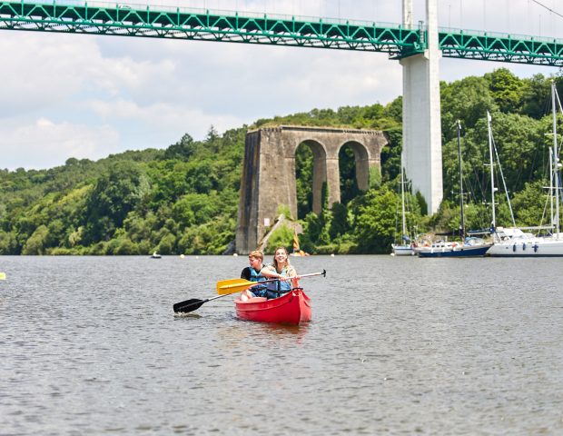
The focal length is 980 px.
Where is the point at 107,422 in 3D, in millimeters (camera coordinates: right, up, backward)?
(-2163, -2547, -12195)

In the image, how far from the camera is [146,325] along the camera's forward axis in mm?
23953

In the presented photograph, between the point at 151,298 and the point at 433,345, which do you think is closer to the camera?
the point at 433,345

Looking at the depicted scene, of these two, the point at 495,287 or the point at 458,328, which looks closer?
the point at 458,328

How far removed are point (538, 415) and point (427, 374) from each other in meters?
3.22

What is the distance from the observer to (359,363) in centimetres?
1662

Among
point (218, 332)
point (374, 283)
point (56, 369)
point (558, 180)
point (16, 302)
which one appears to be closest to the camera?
point (56, 369)

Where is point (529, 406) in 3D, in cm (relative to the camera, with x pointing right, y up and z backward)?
(324, -246, -1280)

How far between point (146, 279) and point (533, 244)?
91.3 feet

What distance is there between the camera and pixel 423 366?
53.2 ft

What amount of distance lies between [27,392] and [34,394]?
0.18 metres

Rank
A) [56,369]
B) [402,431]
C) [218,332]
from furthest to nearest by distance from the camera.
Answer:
[218,332], [56,369], [402,431]

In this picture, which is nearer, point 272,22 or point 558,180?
point 558,180

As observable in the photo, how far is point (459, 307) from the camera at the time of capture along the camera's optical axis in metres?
27.7

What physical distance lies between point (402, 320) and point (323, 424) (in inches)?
495

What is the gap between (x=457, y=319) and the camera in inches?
951

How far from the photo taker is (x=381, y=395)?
13695 mm

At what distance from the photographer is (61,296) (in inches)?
1414

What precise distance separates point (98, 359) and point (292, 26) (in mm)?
63961

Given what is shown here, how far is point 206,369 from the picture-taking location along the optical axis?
639 inches

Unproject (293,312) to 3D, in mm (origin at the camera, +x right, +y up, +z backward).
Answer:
(281, -2176, -22484)

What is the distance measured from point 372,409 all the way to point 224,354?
5628 millimetres

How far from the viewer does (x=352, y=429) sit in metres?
11.8
